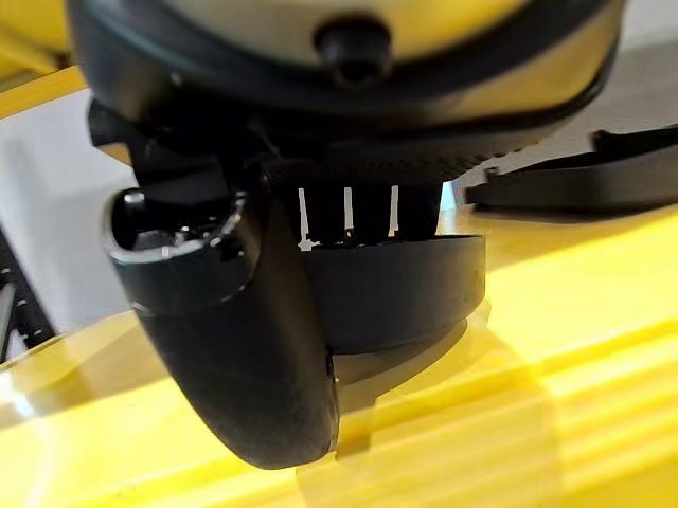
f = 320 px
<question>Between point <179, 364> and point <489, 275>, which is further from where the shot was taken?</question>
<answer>In this photo, of point <489, 275> and point <179, 364>, the more distant one is point <489, 275>.</answer>
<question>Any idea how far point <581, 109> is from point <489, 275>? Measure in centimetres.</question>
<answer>distance from point <581, 109> to point <489, 275> is roughly 14.9 cm</answer>
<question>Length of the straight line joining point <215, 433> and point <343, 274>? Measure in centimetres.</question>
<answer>Point <343, 274> lies at a distance from point <215, 433> of about 5.0 cm.</answer>
